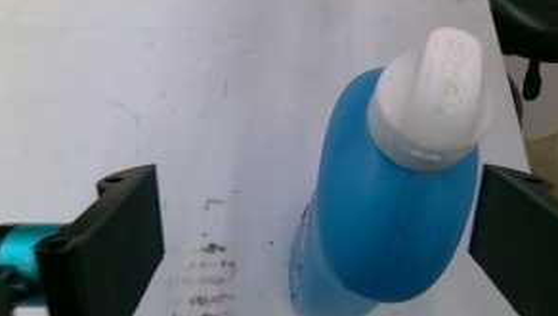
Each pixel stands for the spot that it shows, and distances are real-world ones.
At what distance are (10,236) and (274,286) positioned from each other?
21.0 cm

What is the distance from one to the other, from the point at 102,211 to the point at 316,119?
0.26 meters

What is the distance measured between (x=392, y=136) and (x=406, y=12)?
0.30 m

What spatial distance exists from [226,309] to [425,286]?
0.17 metres

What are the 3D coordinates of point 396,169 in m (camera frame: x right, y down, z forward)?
(0.034, 0.003, 0.119)

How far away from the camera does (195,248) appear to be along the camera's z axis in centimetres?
27.7

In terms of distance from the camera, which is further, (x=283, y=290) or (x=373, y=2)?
(x=373, y=2)

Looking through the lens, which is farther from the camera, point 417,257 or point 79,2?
point 79,2

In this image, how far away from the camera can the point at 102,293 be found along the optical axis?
0.235ft

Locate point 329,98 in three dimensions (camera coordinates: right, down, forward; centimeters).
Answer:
(4.0, -4.7, 33.2)

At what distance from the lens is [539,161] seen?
17.68 inches

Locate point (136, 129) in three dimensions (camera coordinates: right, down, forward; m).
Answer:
(-0.108, -0.021, 0.314)

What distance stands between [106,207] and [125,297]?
18 millimetres

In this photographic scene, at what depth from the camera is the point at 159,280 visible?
0.27 meters

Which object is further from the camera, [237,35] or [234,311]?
[237,35]

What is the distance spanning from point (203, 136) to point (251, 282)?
11.4cm

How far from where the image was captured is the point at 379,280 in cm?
12.9

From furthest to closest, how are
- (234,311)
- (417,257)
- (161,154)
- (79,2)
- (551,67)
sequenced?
1. (551,67)
2. (79,2)
3. (161,154)
4. (234,311)
5. (417,257)

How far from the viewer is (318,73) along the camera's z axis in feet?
1.12

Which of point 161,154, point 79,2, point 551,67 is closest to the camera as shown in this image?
point 161,154

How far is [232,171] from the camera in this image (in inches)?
11.90

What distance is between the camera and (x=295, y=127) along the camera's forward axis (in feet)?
1.05

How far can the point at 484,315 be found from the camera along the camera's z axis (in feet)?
0.87
